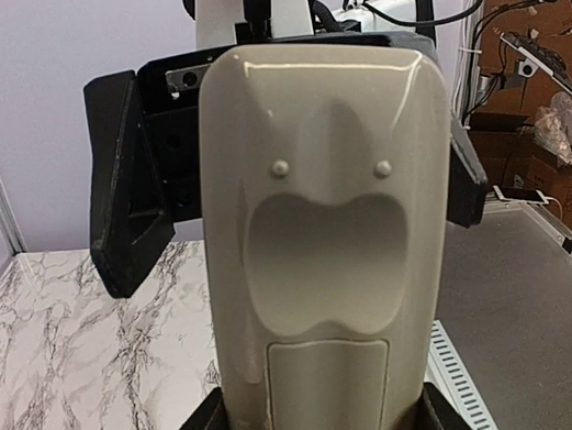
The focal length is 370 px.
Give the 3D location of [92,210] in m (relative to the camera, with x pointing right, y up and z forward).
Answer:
(-0.046, 0.001, 0.081)

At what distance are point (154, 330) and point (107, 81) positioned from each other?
0.492 m

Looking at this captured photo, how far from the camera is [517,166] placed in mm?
2037

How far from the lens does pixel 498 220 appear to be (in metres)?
0.741

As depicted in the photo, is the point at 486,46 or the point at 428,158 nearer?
the point at 428,158

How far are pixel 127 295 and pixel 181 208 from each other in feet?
0.246

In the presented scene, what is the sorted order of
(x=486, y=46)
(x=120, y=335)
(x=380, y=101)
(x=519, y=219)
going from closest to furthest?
(x=380, y=101) → (x=120, y=335) → (x=486, y=46) → (x=519, y=219)

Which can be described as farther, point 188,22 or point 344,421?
point 188,22

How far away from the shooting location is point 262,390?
0.248 ft

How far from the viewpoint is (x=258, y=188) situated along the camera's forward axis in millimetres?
67

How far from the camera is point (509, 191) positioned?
2.803ft

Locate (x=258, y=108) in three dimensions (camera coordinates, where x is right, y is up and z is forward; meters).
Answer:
(-0.005, 0.019, 0.064)

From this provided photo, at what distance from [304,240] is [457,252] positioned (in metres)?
0.675

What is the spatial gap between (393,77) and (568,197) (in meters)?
2.439

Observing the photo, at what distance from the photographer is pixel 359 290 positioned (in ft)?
0.229

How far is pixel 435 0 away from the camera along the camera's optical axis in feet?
1.878

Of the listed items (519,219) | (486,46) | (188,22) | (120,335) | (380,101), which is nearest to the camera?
(380,101)

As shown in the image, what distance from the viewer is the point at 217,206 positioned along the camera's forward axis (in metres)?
0.070

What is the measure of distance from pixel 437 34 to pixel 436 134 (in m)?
0.688

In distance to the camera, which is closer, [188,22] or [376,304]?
[376,304]

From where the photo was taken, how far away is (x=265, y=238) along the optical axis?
69 mm

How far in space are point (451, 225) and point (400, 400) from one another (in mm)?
734

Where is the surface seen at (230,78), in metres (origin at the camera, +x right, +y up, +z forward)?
(-0.011, 0.025, 0.065)
